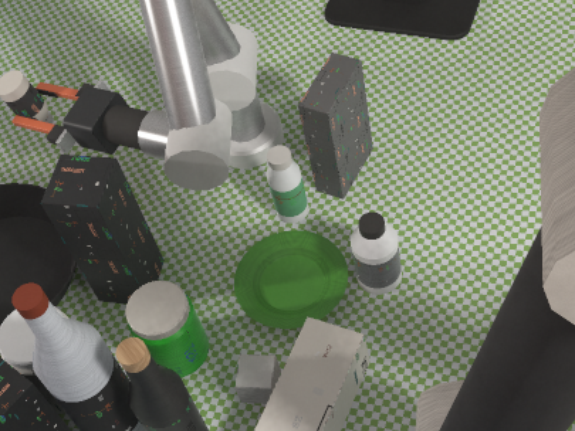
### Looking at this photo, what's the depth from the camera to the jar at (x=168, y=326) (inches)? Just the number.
43.9

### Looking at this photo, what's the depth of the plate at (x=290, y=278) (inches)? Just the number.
49.3

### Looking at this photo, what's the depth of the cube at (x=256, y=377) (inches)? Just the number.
44.7

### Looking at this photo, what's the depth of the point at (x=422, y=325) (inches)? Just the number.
46.9

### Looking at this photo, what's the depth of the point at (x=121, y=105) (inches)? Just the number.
48.9

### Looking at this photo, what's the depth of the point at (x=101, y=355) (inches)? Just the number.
40.0

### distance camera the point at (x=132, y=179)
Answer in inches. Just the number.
54.8

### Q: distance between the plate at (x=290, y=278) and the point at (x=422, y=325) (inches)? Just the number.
6.9

